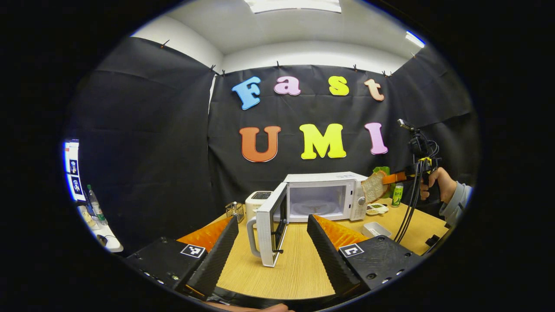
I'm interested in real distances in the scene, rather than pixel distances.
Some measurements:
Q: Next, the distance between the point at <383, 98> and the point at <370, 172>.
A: 30.1 in
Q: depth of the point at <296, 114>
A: 39.5 in
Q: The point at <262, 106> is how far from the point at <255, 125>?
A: 7.5 in
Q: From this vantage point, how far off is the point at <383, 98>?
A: 32.8 in
